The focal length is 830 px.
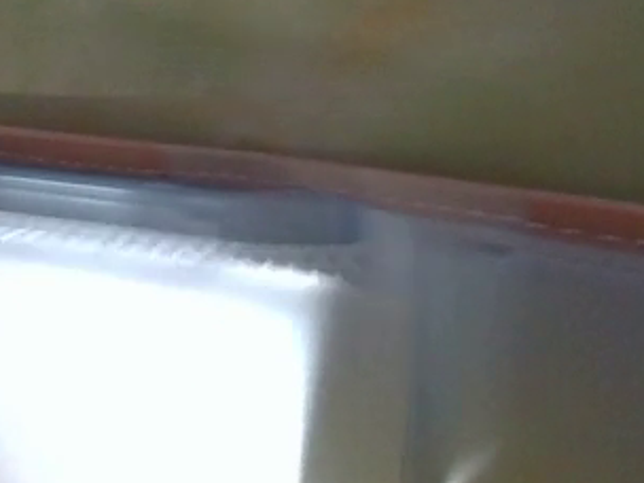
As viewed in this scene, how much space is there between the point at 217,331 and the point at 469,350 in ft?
0.095

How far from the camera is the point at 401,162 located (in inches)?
3.28

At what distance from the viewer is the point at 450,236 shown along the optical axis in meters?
0.081

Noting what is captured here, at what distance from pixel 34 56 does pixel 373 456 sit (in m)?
0.067

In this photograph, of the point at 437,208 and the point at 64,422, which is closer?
the point at 437,208

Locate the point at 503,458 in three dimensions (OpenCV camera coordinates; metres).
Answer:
(0.018, 0.022, 0.083)

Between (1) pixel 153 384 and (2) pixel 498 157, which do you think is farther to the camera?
(1) pixel 153 384

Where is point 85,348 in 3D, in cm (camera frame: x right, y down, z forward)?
(-3.0, 1.4, 10.4)

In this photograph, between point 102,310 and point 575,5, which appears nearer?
point 575,5

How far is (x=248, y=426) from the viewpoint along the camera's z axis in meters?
0.094

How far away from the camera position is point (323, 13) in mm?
85

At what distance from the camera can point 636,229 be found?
72 millimetres

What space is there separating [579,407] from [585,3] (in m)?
0.036

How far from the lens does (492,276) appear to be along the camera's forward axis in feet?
0.259

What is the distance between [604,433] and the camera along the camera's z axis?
0.077m

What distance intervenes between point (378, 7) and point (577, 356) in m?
0.038

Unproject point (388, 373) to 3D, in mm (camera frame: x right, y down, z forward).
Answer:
(7, 14, 86)

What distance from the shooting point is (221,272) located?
91 mm

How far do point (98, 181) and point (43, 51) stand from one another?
1.9 centimetres

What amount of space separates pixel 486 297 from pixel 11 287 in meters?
0.065

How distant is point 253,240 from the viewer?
89 millimetres
